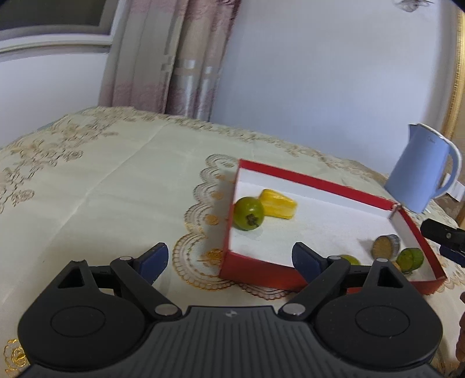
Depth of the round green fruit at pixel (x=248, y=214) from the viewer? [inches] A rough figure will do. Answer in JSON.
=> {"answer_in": 8}
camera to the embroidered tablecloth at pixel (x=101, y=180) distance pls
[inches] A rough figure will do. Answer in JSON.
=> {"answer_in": 9}
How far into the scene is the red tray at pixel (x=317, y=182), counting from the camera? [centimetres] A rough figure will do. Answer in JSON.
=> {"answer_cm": 32}
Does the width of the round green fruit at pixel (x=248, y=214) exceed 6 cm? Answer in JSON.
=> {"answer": false}
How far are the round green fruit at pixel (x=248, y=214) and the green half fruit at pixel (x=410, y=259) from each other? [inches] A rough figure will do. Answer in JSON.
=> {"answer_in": 9}
